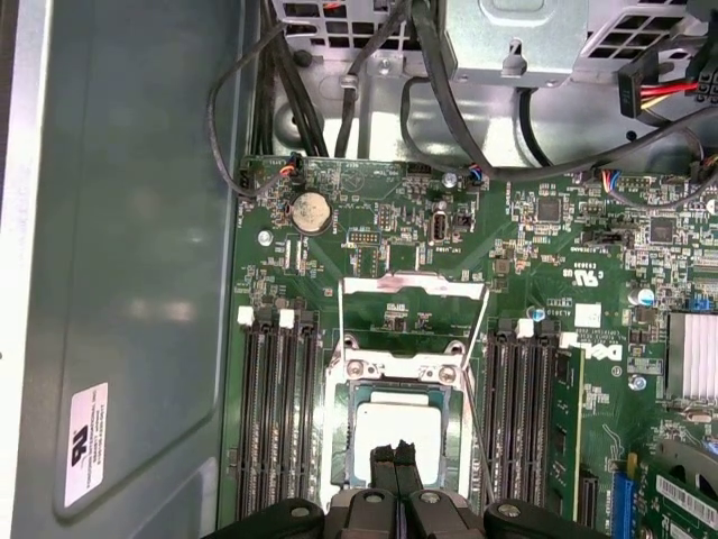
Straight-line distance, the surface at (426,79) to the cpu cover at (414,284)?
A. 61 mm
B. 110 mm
B

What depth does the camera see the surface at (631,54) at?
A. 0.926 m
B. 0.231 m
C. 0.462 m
B

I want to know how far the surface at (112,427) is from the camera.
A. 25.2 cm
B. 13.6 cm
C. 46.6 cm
B

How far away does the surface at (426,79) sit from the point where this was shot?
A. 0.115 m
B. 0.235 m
B

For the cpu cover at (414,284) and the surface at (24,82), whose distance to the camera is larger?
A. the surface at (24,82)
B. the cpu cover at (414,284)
B

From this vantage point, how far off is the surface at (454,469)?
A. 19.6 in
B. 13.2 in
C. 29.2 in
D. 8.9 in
D

